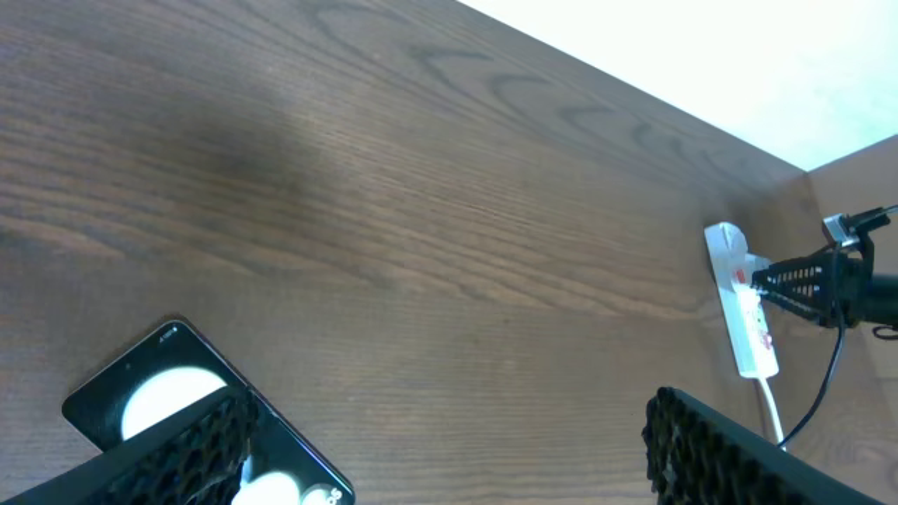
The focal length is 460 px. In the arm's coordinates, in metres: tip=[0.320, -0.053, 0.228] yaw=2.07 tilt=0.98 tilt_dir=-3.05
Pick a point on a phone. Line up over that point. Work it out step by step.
Phone: pixel (176, 358)
Spot straight below the gripper: (254, 436)
Error right in the image ≈ -0.052 m
Error up in the image ≈ 0.041 m
Image right, in the arm's axes = (cos(yaw), sin(yaw)) = (cos(2.07), sin(2.07)) = (-0.479, 0.878)
Image up, in the arm's axes = (-sin(yaw), cos(yaw)) = (-0.878, -0.479)
Move = error right * image right + error up * image up = -0.052 * (-0.479, 0.878) + 0.041 * (-0.878, -0.479) = (-0.011, -0.065) m
New position = tip + move = (0.320, -0.053) + (-0.011, -0.065) = (0.309, -0.118) m
Distance to move = sqrt((-0.011)^2 + (-0.065)^2) = 0.066 m
Already lined up (within 0.02 m)? 0.066 >= 0.02, so no
